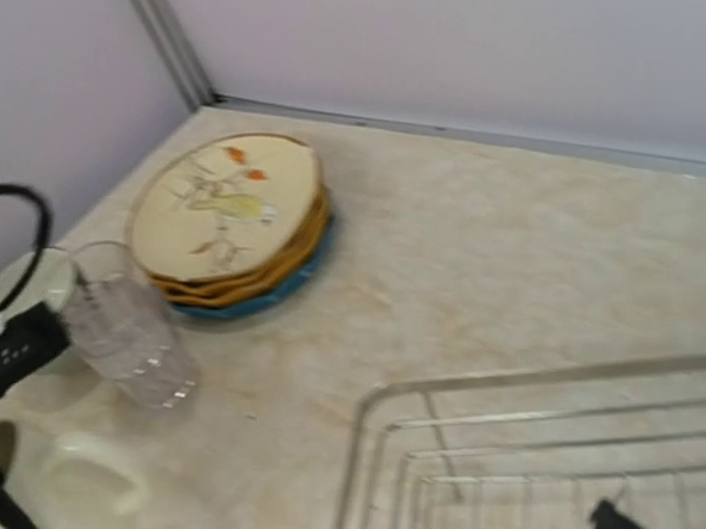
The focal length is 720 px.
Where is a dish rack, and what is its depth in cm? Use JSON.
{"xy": [504, 451], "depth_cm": 45.1}
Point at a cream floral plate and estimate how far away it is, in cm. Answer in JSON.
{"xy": [215, 216], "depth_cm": 69.7}
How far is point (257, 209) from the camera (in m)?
0.681
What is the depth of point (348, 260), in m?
0.656
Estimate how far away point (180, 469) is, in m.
0.547
